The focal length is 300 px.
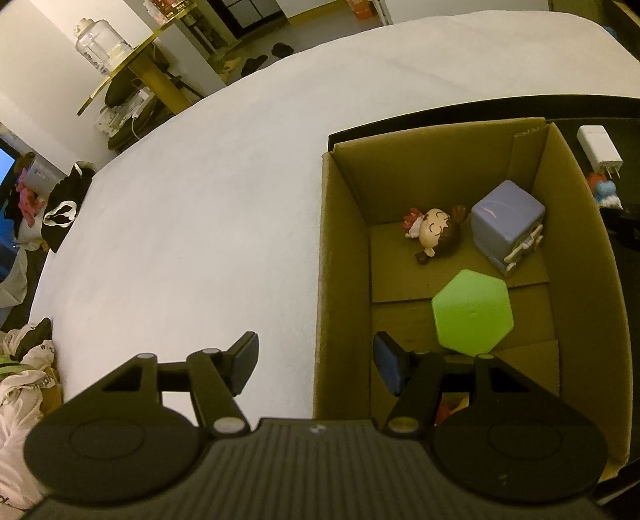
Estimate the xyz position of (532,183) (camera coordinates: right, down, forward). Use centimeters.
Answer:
(15.3, -5.6, 17.0)

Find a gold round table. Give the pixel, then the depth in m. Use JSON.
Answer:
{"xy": [132, 67], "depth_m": 0.682}

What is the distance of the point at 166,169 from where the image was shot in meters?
0.517

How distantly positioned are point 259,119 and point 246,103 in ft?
0.300

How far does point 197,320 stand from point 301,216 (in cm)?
15.8

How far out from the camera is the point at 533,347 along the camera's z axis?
154mm

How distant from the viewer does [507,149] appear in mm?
152

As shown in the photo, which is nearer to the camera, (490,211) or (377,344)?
(377,344)

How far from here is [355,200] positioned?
216 mm

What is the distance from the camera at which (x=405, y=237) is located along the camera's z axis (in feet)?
0.743

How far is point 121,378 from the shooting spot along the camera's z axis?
2.87 inches

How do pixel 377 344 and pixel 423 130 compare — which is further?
pixel 423 130

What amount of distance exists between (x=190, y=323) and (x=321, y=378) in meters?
0.230

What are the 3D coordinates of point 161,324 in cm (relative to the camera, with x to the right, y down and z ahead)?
(-19.6, 7.9, 32.5)

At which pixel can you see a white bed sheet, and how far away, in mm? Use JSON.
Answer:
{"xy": [208, 192], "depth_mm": 400}

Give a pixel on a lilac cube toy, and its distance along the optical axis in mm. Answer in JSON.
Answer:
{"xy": [506, 222], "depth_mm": 158}

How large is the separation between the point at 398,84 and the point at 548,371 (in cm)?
36.8

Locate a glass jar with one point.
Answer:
(97,41)

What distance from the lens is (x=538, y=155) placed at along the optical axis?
146mm

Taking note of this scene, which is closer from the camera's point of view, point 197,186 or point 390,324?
point 390,324

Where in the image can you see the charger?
[598,150]

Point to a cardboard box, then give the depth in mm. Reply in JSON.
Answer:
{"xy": [343, 256], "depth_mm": 173}

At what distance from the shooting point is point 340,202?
0.600 ft
